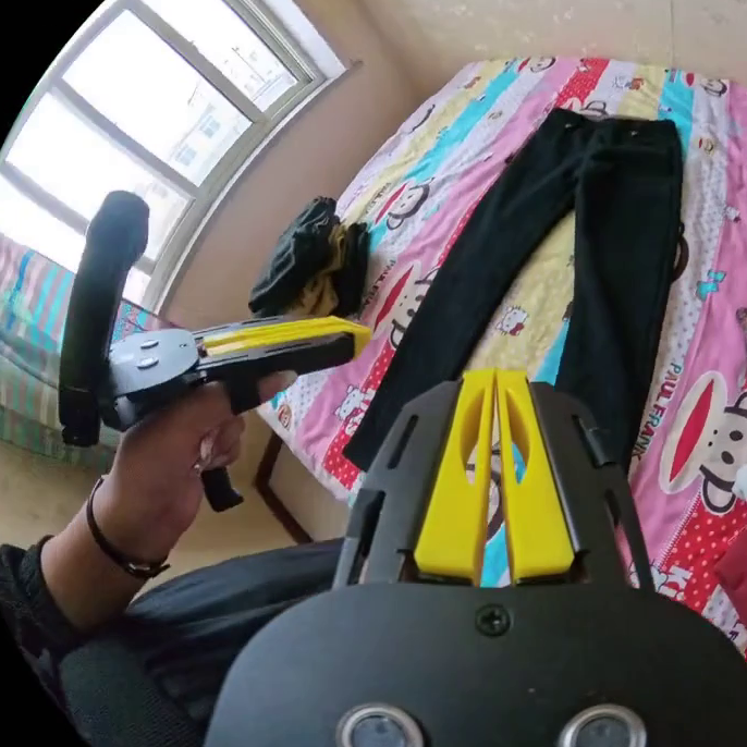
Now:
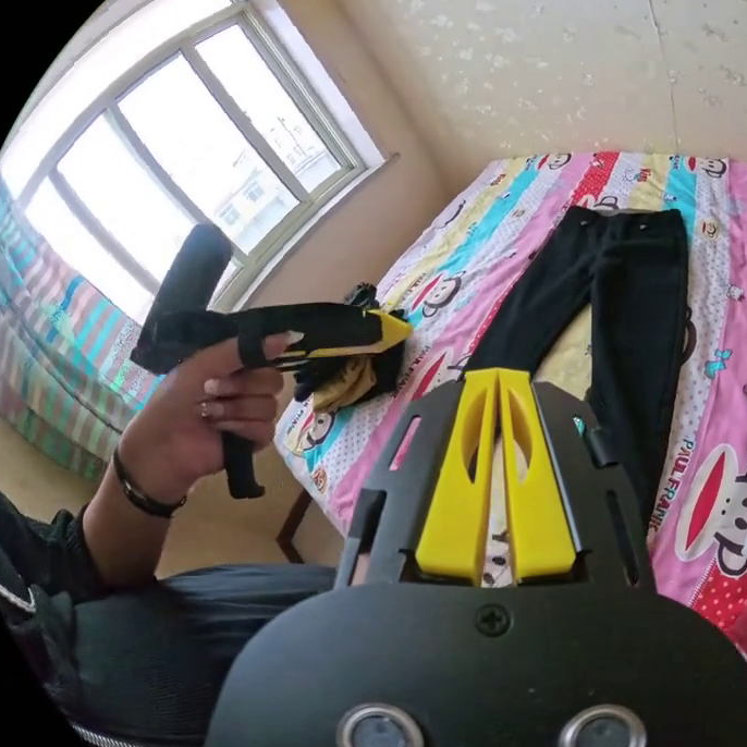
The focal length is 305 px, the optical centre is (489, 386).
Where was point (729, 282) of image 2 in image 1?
[725, 202]
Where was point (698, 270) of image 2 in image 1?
[693, 185]
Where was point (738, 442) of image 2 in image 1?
[728, 371]
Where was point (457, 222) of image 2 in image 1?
[426, 127]
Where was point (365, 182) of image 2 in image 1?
[323, 93]
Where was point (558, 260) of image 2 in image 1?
[538, 164]
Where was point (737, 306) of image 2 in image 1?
[733, 227]
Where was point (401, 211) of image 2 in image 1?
[364, 121]
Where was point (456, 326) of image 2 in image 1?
[424, 236]
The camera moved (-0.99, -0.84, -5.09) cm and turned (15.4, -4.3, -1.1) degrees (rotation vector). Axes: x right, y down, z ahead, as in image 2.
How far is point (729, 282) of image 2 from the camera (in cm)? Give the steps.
Match in image 1: (725, 202)
Lens distortion: too large to triangulate
Depth by eye ≈ 58.5 cm
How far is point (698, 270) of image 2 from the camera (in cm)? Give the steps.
Match in image 1: (693, 185)
Lens distortion: too large to triangulate
Depth by eye ≈ 62.4 cm
